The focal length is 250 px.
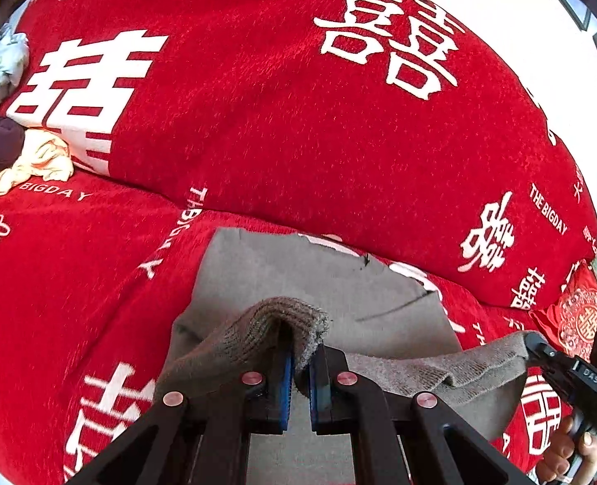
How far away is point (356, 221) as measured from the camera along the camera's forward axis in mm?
418

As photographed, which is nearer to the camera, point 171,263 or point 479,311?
point 171,263

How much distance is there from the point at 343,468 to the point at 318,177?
1.215 ft

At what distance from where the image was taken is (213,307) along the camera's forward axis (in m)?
0.249

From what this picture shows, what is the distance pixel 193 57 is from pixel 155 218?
0.877 ft

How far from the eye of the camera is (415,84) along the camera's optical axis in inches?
12.43

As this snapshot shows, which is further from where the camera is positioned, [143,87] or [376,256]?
[376,256]

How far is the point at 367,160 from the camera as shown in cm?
36.2

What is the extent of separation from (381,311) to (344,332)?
0.085 meters

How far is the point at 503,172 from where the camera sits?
1.258 ft

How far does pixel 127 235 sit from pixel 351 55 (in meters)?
0.420

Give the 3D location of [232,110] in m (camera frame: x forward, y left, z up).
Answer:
(0.324, 0.095, 0.191)

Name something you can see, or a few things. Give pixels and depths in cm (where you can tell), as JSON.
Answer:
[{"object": "small red cushion", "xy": [579, 323]}, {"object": "red sofa seat", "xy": [72, 277]}, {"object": "small grey knit sweater", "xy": [319, 285], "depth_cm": 35.0}]

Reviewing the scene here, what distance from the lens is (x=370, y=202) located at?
0.394m

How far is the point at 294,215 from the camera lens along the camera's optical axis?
419mm

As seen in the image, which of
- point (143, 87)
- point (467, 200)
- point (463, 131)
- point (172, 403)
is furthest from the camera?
point (467, 200)

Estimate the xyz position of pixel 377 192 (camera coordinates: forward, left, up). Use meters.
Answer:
(0.385, -0.125, 0.080)

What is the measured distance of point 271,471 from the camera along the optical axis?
5.85 inches
